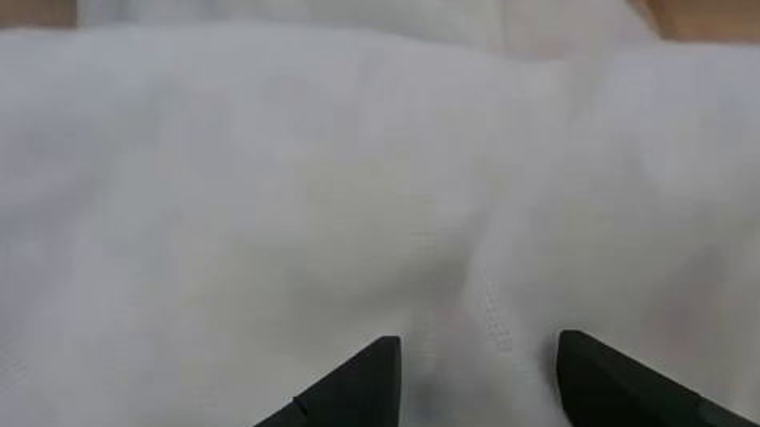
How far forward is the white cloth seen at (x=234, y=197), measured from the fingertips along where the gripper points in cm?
4

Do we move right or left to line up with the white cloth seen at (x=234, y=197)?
left

